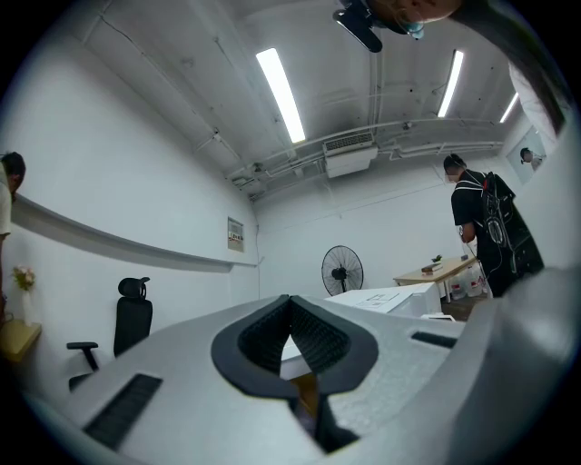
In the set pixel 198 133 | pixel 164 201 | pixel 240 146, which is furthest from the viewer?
pixel 240 146

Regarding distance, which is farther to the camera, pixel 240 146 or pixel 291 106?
pixel 240 146

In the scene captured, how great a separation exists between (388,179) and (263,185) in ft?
9.182

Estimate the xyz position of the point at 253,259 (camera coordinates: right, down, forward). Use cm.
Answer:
(-71.8, 58.4, 271.9)

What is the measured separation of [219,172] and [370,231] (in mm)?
3038

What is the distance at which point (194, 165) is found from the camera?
1684 millimetres

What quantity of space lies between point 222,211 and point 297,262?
165.2 centimetres

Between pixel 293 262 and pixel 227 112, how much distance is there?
2.803m

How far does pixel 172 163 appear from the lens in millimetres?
1318

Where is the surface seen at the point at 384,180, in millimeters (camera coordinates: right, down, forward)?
(2093, -1108, 2550)

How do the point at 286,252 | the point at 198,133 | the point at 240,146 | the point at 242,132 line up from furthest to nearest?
the point at 286,252 → the point at 240,146 → the point at 242,132 → the point at 198,133

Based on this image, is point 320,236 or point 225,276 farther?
point 320,236

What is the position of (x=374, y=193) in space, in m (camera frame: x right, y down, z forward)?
(1.786, -0.771, 2.541)

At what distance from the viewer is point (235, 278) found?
2.165 m

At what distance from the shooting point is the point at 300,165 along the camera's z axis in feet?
8.844

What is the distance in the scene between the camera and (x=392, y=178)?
2.497 meters

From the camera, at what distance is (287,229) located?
289.4 centimetres

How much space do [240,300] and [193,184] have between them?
193.9 cm

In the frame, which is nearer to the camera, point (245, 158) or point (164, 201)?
point (164, 201)

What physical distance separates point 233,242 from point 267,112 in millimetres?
2165

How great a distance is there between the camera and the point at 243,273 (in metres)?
2.388

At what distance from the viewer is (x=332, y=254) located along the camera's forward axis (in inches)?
84.90

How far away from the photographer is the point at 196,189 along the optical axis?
5.487ft
